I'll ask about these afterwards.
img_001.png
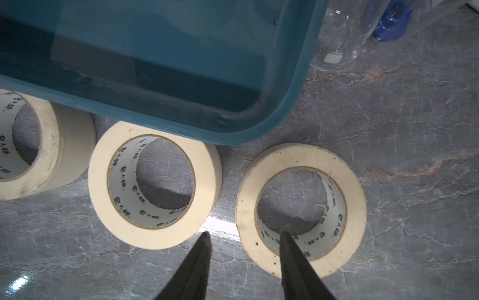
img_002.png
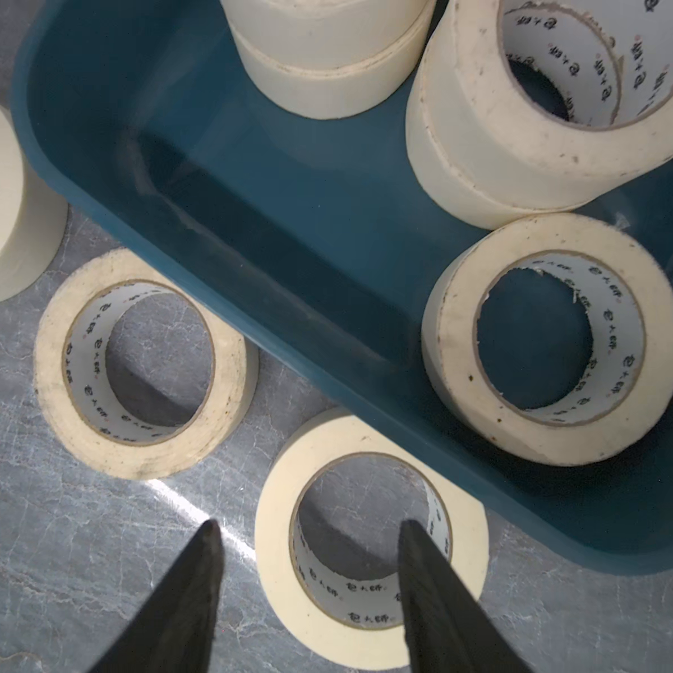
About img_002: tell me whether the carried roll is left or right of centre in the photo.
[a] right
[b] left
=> a
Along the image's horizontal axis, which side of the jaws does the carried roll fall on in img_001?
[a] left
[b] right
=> a
